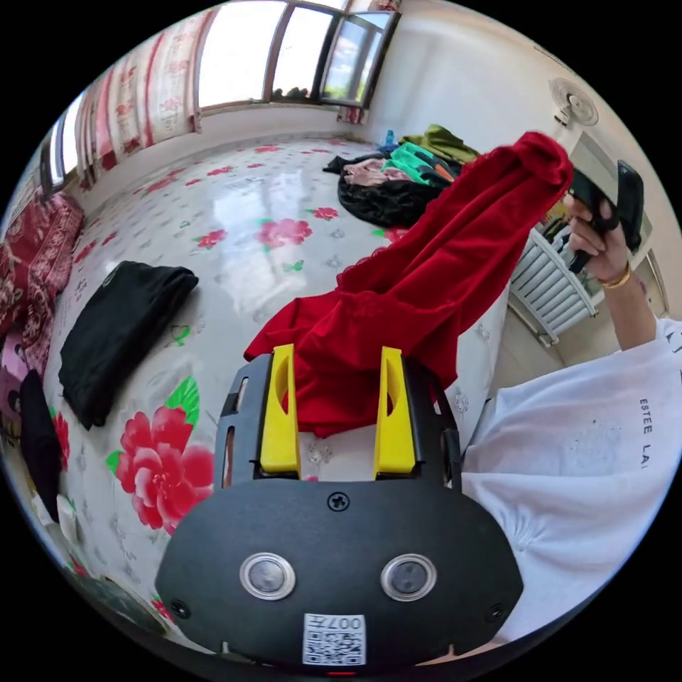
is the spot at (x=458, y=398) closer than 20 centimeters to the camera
no
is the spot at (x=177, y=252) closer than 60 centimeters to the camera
yes
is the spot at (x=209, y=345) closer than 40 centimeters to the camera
yes
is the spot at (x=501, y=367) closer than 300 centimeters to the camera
yes
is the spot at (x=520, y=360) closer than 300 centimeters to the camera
yes
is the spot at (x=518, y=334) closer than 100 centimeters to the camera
no
